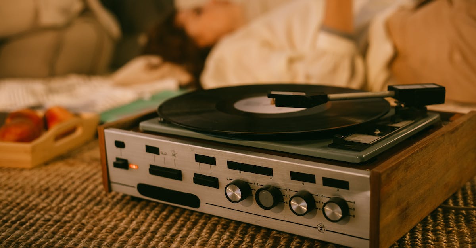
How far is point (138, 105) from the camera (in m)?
1.41
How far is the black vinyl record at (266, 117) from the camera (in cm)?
69.9
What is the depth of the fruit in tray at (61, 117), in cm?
117.8
